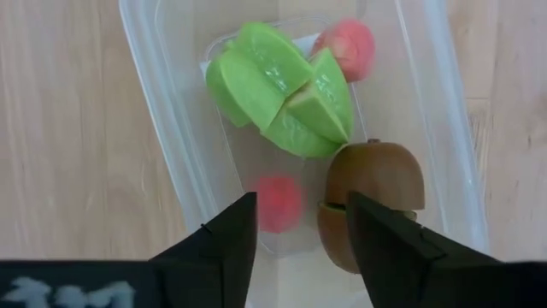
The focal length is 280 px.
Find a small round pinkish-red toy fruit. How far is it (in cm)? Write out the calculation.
Pixel: (346, 38)
Endpoints: (326, 29), (372, 65)
Size in pixels = sqrt((372 - 326)^2 + (65 - 29)^2) = 58 px
True size: about 2.9 cm
Distance = focal length * true size / size in pixels = 280 * 2.9 / 58 = 14.0 cm
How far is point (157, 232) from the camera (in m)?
0.155
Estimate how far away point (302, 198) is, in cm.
16.5
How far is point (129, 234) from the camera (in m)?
0.153
